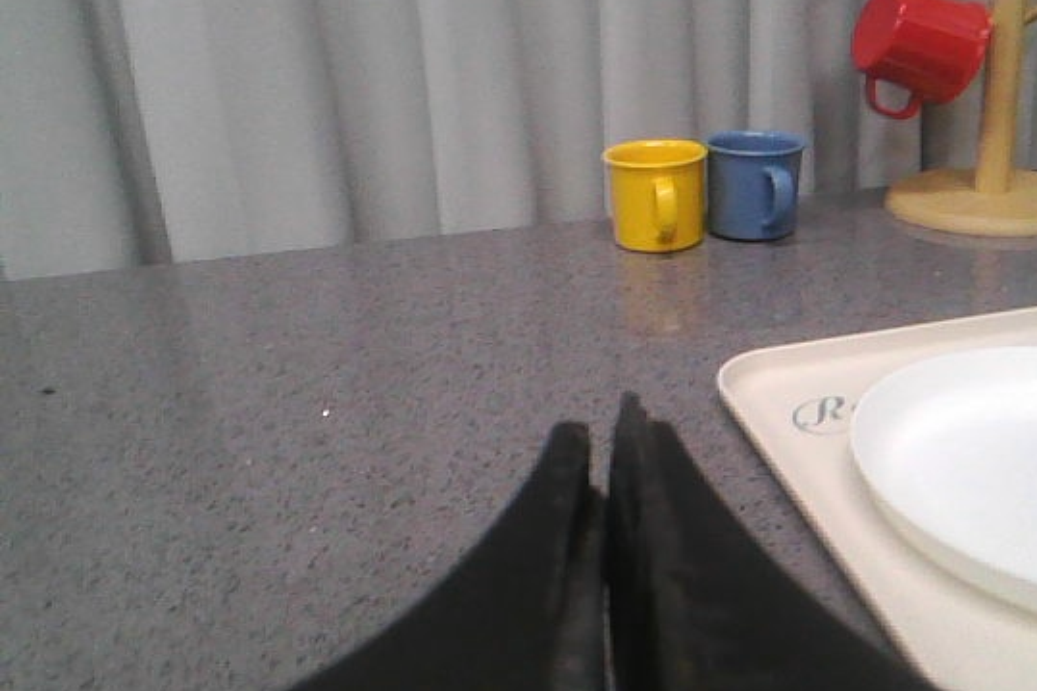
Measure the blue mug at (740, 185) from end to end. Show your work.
True span: about 6.7 cm
Opposite edges: (708, 185), (797, 185)
Span in the image = 797 - 708 = 89 px
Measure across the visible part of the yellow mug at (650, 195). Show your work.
True span: about 6.6 cm
Opposite edges: (610, 195), (701, 195)
Span in the image = 701 - 610 = 91 px
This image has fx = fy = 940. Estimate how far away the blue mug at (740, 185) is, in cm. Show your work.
Depth = focal length * true span / span in the image = 940 * 6.7 / 89 = 70.8 cm
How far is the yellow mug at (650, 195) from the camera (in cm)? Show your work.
Depth = focal length * true span / span in the image = 940 * 6.6 / 91 = 68.2 cm
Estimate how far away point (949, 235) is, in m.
0.69
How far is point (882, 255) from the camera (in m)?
0.66
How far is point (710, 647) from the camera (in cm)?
6.9
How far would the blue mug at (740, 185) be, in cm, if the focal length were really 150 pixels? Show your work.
Depth = focal length * true span / span in the image = 150 * 6.7 / 89 = 11.3 cm
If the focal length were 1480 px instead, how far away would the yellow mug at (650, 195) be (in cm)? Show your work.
Depth = focal length * true span / span in the image = 1480 * 6.6 / 91 = 107.3 cm
